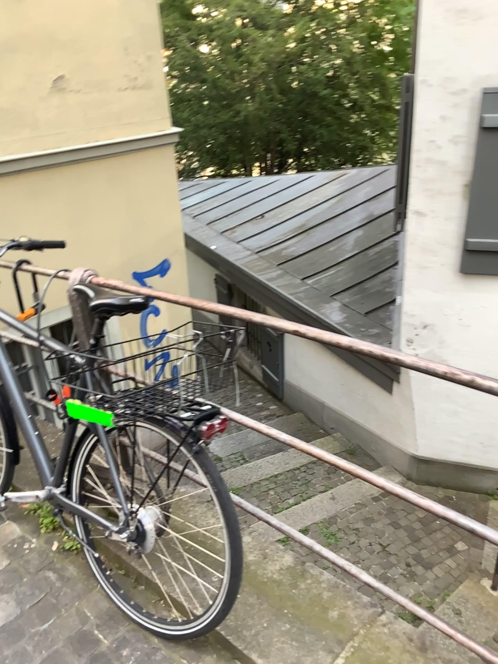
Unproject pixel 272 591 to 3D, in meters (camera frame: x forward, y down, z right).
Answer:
(1.73, 0.82, 0.07)

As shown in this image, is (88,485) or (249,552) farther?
(88,485)

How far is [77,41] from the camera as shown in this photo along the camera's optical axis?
3951 millimetres

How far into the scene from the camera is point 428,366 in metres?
1.07

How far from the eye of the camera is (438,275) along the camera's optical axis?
396 cm

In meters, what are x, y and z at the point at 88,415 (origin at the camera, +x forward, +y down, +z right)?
(1.40, 0.22, -0.41)

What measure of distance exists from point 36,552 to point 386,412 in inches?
138

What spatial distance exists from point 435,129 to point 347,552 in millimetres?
3000

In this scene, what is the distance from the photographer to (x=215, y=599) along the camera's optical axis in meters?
1.69

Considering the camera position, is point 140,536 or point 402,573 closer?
point 140,536

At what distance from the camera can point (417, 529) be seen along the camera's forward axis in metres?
4.29

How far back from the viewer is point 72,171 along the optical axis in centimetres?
418

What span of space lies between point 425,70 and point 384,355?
9.88 feet

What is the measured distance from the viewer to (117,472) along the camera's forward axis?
191 cm

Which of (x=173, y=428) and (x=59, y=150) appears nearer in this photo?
(x=173, y=428)

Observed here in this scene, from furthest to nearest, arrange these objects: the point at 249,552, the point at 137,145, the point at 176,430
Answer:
the point at 137,145, the point at 249,552, the point at 176,430

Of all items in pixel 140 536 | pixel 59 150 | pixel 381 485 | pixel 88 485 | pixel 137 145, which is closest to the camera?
pixel 381 485

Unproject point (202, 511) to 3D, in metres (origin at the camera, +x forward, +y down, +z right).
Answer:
(2.11, 0.69, -0.18)

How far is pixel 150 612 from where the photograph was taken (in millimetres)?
1723

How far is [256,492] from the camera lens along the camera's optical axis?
4684 mm

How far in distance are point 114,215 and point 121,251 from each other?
319 millimetres

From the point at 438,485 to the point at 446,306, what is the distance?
1641 mm

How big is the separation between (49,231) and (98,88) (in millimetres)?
1136
